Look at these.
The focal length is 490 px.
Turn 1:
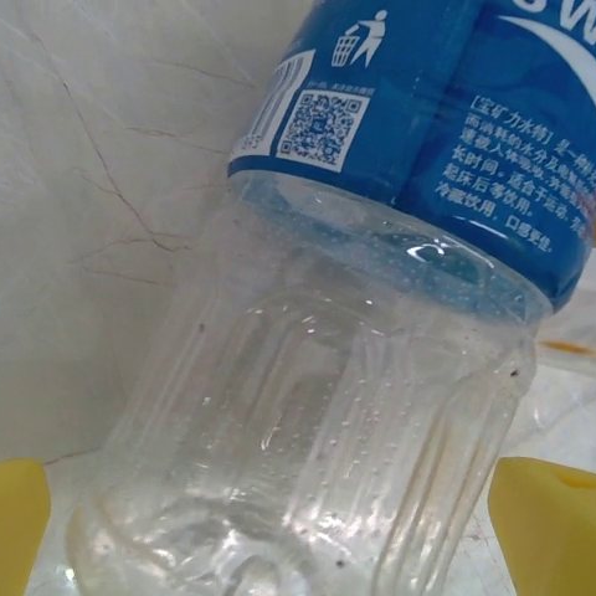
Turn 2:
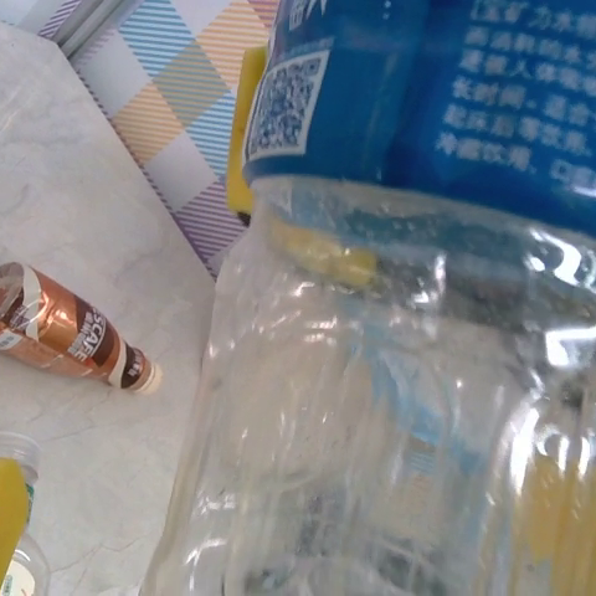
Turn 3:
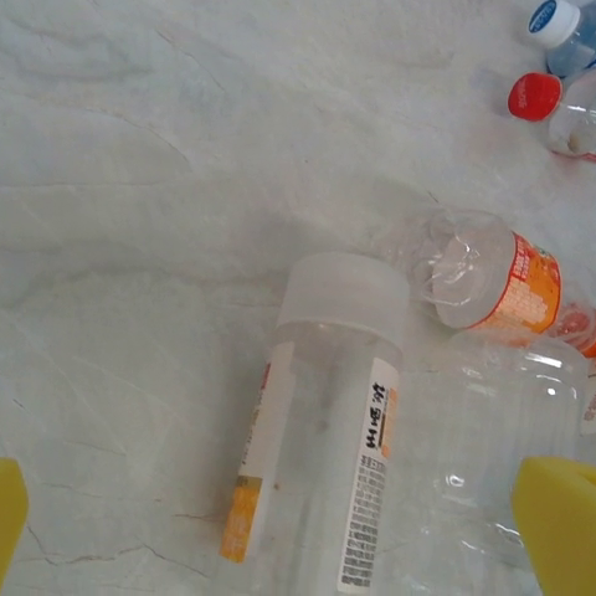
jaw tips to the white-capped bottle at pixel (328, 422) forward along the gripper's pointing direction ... 81 mm
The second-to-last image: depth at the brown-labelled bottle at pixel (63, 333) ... 337 mm
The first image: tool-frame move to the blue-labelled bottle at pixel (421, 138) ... 22 mm right; 62 mm up; 7 mm forward
